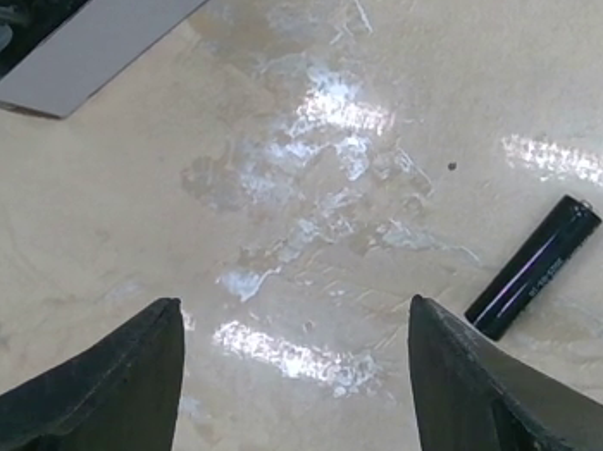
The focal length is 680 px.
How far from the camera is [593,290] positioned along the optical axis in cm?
27.8

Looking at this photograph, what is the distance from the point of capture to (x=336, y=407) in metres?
0.32

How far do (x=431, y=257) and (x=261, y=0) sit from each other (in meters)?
0.15

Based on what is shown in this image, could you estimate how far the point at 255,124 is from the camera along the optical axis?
334 mm

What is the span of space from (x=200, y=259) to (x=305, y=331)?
0.07 metres

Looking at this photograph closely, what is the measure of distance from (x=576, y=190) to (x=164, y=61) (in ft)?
0.69

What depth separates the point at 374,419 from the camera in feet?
1.01

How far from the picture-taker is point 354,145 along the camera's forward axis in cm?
31.6

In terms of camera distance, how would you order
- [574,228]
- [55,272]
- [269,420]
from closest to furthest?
[574,228] < [269,420] < [55,272]

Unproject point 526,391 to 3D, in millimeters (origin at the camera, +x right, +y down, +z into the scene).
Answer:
(30, 22, 91)

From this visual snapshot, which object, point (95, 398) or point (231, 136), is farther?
point (231, 136)

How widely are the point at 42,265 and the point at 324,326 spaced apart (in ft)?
0.55

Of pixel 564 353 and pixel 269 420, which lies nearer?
pixel 564 353

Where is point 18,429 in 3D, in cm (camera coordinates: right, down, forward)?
(-3.2, 2.3, 7.6)

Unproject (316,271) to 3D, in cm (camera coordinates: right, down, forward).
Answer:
(0.7, 2.2, 32.1)

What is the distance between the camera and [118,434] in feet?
0.31

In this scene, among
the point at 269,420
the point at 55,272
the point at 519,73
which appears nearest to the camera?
the point at 519,73

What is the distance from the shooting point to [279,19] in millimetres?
331

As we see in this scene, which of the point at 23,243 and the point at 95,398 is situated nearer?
the point at 95,398

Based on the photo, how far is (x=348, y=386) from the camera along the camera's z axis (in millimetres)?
313

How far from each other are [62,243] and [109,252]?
3.1cm

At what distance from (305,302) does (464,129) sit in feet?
0.35

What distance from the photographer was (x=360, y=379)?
0.31m
